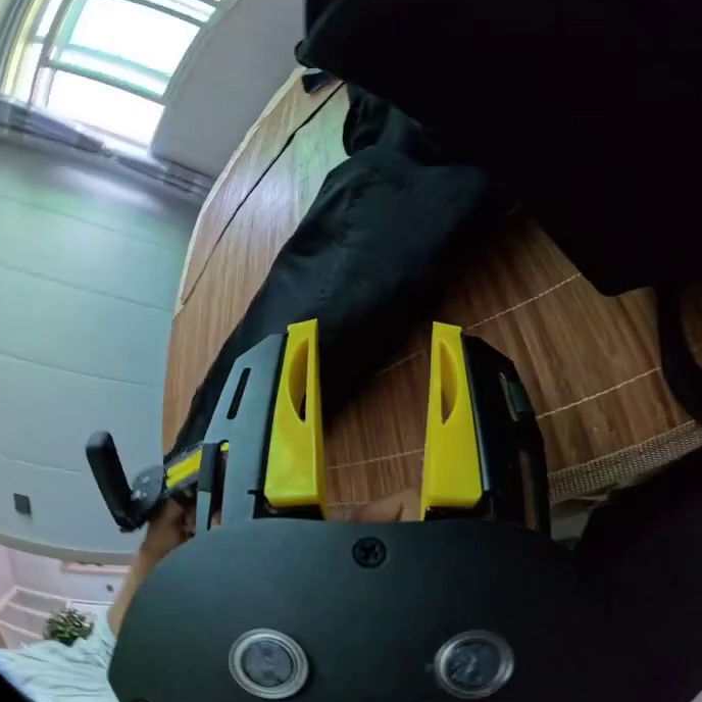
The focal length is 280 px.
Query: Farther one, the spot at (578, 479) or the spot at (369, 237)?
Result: The spot at (369, 237)
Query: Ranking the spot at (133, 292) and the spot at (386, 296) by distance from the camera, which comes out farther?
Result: The spot at (133, 292)
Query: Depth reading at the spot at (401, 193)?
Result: 218 millimeters
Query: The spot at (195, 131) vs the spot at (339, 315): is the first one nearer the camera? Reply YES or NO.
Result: NO
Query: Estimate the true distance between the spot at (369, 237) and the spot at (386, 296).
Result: 58 millimeters
